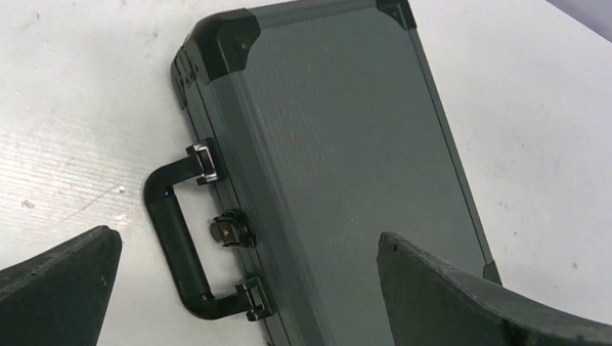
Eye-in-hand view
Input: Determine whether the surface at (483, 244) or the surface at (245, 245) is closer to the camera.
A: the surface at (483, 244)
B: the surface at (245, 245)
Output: B
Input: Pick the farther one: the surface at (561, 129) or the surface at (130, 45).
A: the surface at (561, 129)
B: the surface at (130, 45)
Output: A
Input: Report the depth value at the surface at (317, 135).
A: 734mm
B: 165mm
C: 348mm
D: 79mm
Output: C
